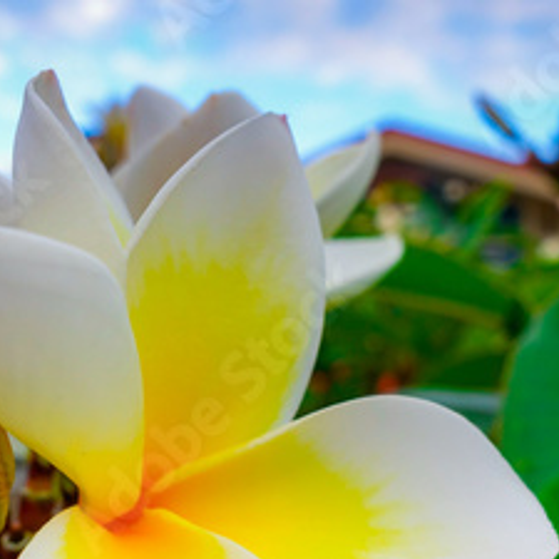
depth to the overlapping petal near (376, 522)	16.1 centimetres
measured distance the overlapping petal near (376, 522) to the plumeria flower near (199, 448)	2.3 centimetres
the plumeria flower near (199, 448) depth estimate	16.8 centimetres
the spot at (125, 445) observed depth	15.9 centimetres
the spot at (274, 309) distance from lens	16.4 centimetres
